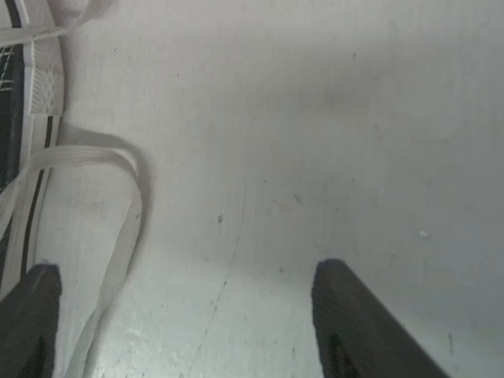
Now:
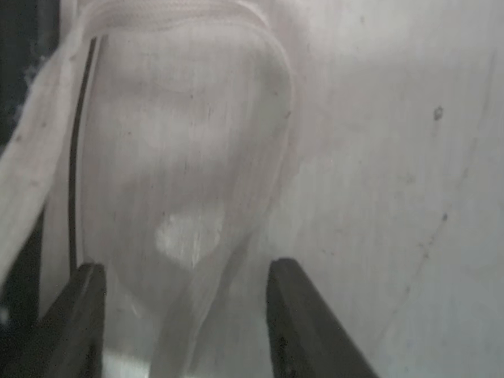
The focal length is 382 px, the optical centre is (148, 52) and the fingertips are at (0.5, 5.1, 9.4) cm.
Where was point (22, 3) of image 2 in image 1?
out of view
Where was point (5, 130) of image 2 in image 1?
out of view
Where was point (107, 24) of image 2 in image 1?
[46, 163]
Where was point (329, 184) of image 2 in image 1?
[166, 262]
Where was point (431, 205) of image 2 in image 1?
[218, 275]
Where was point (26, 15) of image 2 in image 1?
[2, 162]
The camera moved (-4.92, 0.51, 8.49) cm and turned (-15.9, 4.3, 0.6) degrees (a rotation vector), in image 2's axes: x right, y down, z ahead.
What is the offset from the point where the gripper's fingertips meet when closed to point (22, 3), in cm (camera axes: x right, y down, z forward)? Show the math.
Same point in image 1: out of view, so can't triangulate
Depth by eye ≈ 7.8 cm
Right of the camera = (x − centre x) × depth ÷ focal length = (22 − 148) × 7.8 ÷ 382 = -2.6 cm
Down from the camera = (y − centre y) × depth ÷ focal length = (3 − 52) × 7.8 ÷ 382 = -1.0 cm
Offset = (right, down, depth) − fingertips = (-2.6, -1.0, 7.8) − (0.5, 5.1, 9.4) = (-3.1, -6.1, -1.6) cm
If I closed now, would that point be between the fingertips? no
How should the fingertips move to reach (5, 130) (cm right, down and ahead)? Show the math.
Same point in image 1: out of view, so can't triangulate
Depth by eye ≈ 7.8 cm
Right of the camera = (x − centre x) × depth ÷ focal length = (5 − 148) × 7.8 ÷ 382 = -2.9 cm
Down from the camera = (y − centre y) × depth ÷ focal length = (130 − 52) × 7.8 ÷ 382 = 1.6 cm
Offset = (right, down, depth) − fingertips = (-2.9, 1.6, 7.8) − (0.5, 5.1, 9.4) = (-3.4, -3.5, -1.6) cm
If I closed now, would that point be between the fingertips? no
